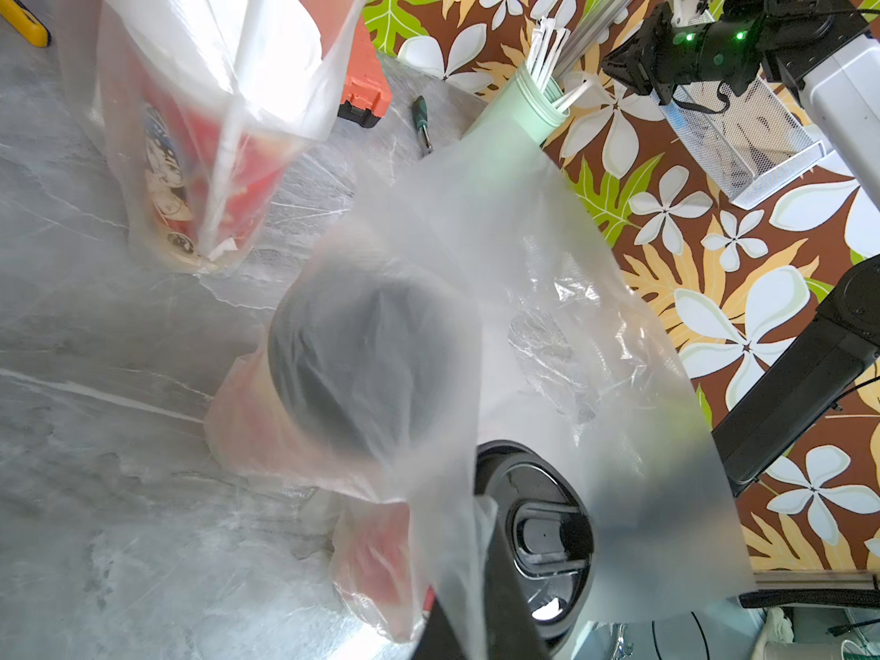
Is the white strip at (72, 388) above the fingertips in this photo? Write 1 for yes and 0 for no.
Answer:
1
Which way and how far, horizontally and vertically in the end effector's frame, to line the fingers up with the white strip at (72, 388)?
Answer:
left: 24.1 centimeters, down: 4.3 centimeters
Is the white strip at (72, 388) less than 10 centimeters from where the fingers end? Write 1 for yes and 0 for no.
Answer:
0
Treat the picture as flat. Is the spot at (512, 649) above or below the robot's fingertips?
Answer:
below
